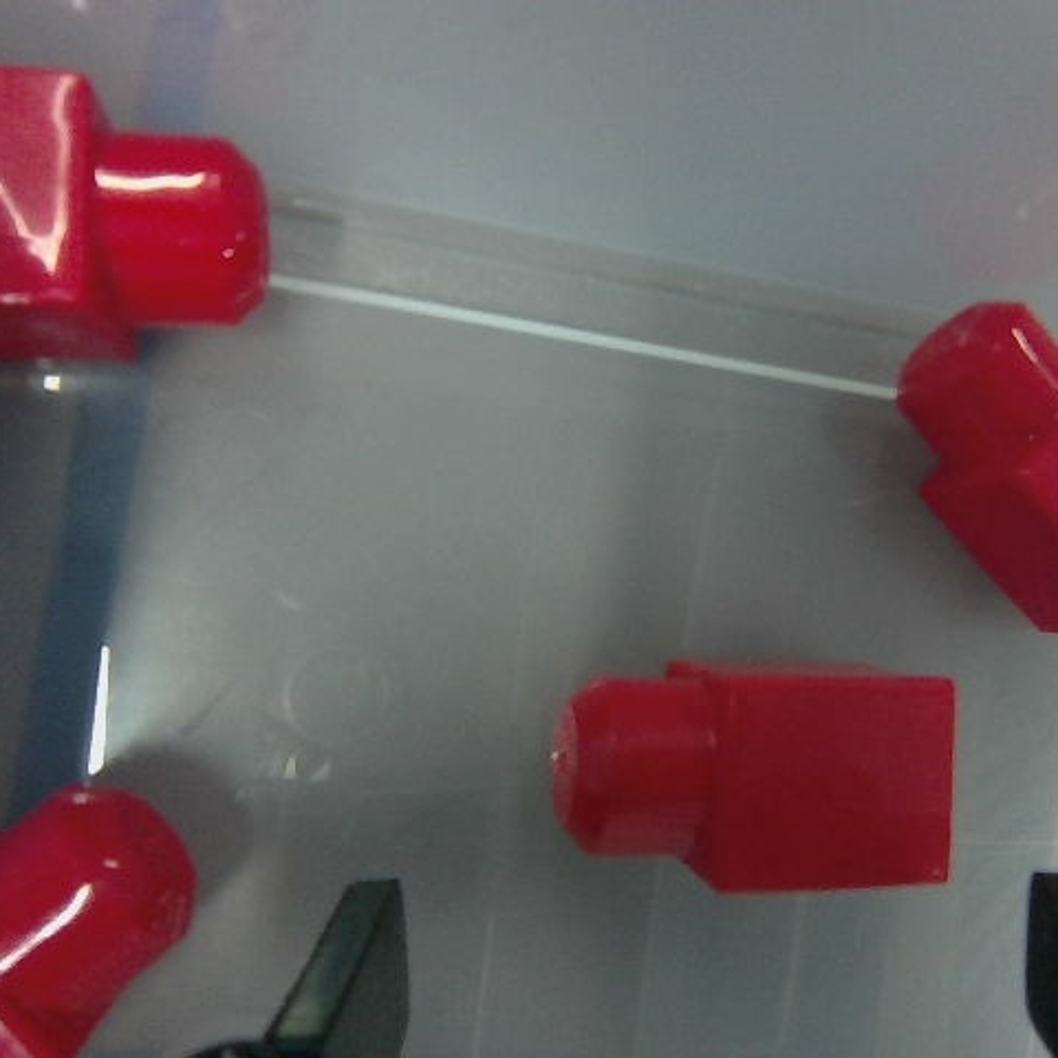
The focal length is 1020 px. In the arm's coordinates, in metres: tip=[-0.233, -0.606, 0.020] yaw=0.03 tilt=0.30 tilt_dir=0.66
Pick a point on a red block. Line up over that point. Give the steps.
Red block: pixel (768, 774)
Spot straight below the gripper: (675, 868)
Error right in the picture ≈ 0.004 m
Error up in the picture ≈ 0.022 m
Picture right, in the arm's axes = (cos(yaw), sin(yaw)) = (cos(0.03), sin(0.03)) = (1.000, 0.030)
Picture up, in the arm's axes = (-sin(yaw), cos(yaw)) = (-0.030, 1.000)
Move = error right × picture right + error up × picture up = 0.004 × (1.000, 0.030) + 0.022 × (-0.030, 1.000) = (0.003, 0.022) m
Goal = tip + move = (-0.233, -0.606) + (0.003, 0.022) = (-0.230, -0.584) m
Length of the move = √(0.003² + 0.022²) = 0.022 m
Lined up before moving (within 0.02 m)? 0.022 ≥ 0.02, so no
